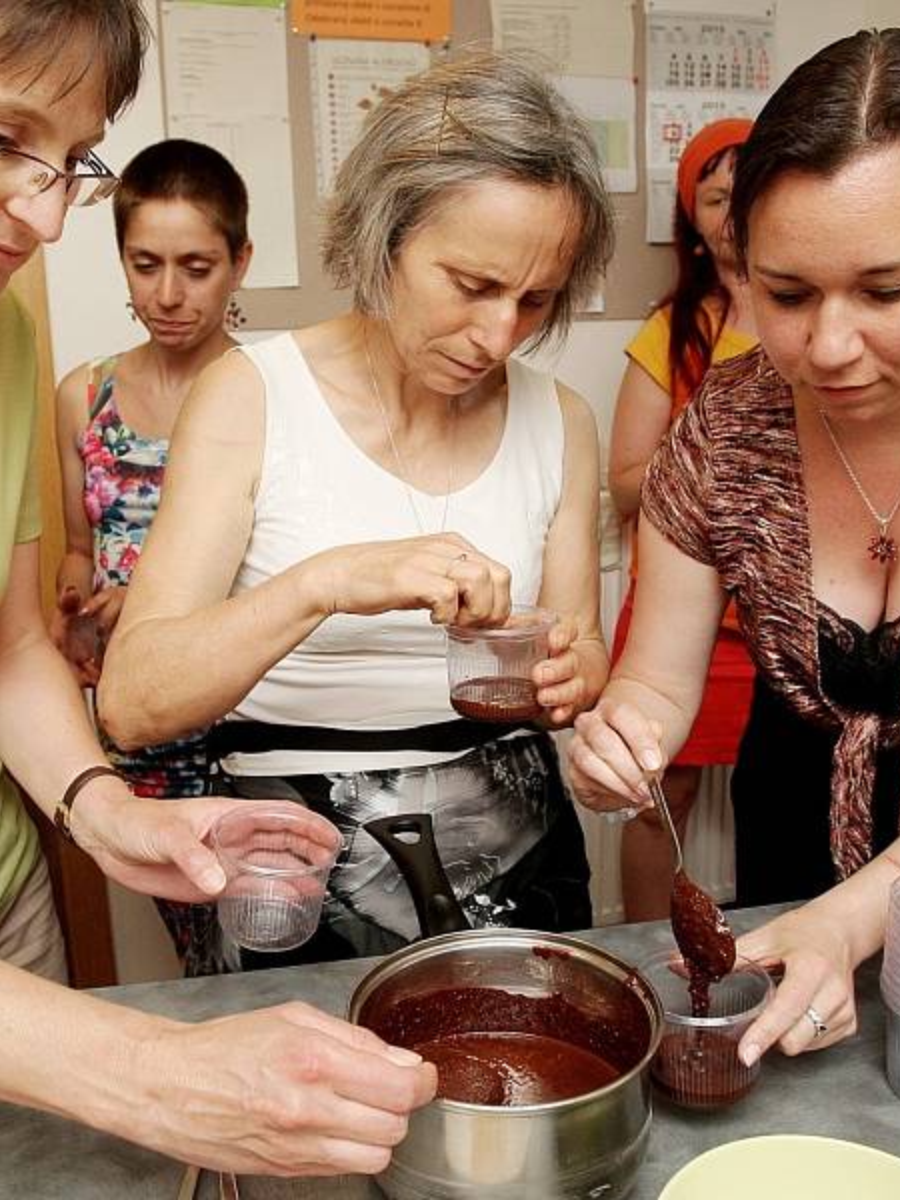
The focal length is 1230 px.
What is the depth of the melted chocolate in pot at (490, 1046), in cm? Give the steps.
Edges: (363, 1018), (649, 1042)
Physical size ≈ 23.7 cm
Size in pixels = √((649 − 363)² + (1042 − 1018)²) = 287 px
Distance from the camera = focal length × physical size ÷ size in pixels = 1230 × 23.7 ÷ 287 = 101.6 cm
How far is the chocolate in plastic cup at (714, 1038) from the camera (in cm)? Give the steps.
Edges: (672, 952), (672, 1104)
Physical size ≈ 12.4 cm
Size in pixels = 1104 − 952 = 152 px
Distance from the camera = focal length × physical size ÷ size in pixels = 1230 × 12.4 ÷ 152 = 100.3 cm
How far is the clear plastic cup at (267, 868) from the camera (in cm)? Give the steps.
Edges: (275, 801), (275, 954)
Physical size ≈ 14.8 cm
Size in pixels = 954 − 801 = 153 px
Distance from the camera = focal length × physical size ÷ size in pixels = 1230 × 14.8 ÷ 153 = 119.0 cm
